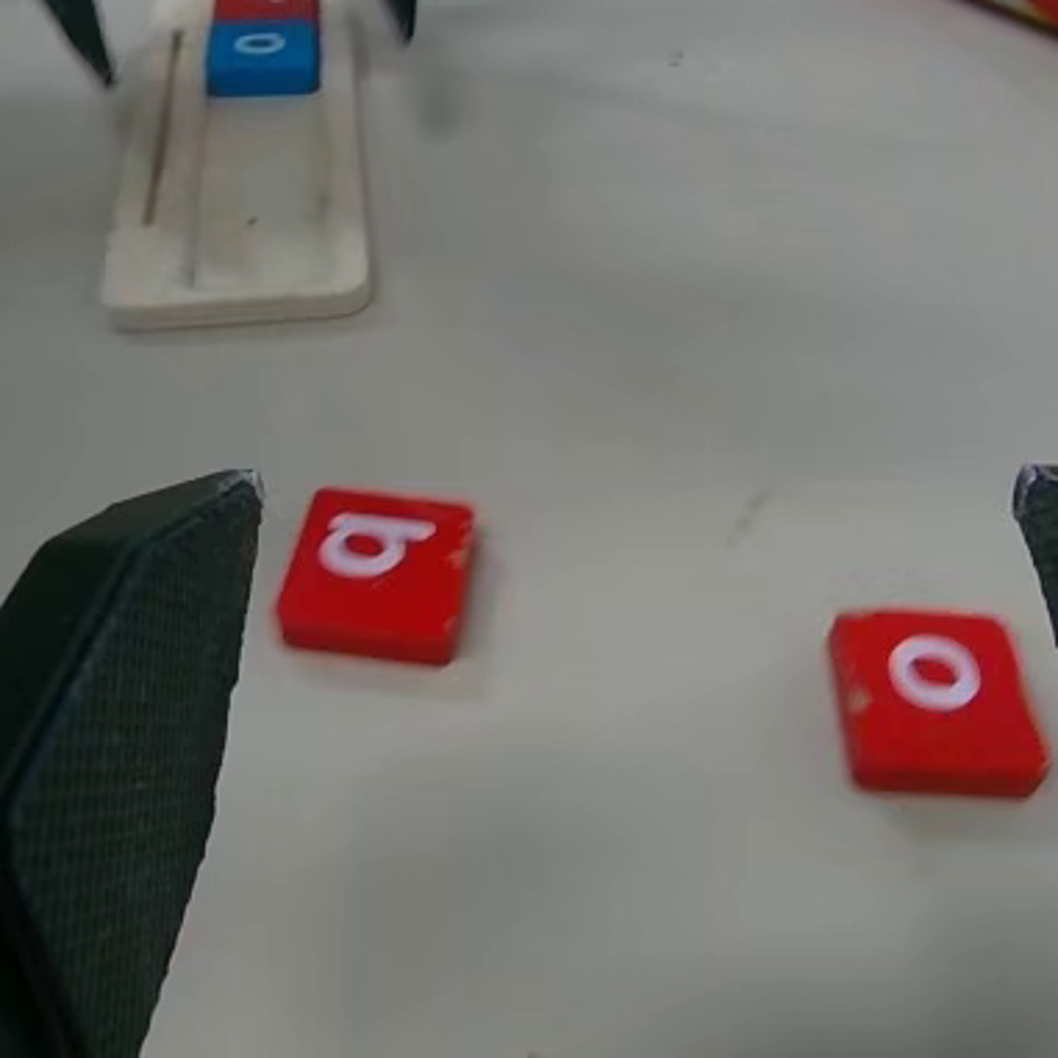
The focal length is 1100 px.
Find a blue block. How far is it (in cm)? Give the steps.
Position in the image: (251, 56)
Edge pixels: (206, 59), (317, 59)
Size in pixels = 317 − 206 = 111 px
True size ≈ 3.1 cm
Distance = focal length × true size ÷ size in pixels = 1100 × 3.1 ÷ 111 = 30.7 cm
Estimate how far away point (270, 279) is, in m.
0.243
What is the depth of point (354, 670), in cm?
17.7
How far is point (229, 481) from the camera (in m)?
0.093
